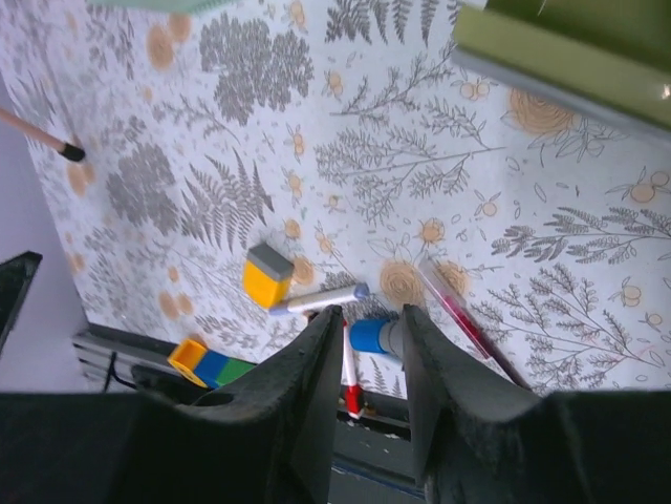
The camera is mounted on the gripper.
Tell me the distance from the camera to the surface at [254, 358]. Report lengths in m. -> 0.516 metres.
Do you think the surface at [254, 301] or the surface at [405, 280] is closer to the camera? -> The surface at [405, 280].
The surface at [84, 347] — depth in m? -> 0.813 metres.
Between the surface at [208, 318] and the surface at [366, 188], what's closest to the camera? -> The surface at [366, 188].
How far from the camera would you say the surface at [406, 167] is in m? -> 0.325 metres.
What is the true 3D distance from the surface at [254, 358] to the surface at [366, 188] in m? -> 0.262 metres.
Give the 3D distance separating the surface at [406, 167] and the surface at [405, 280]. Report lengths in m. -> 0.089 metres.
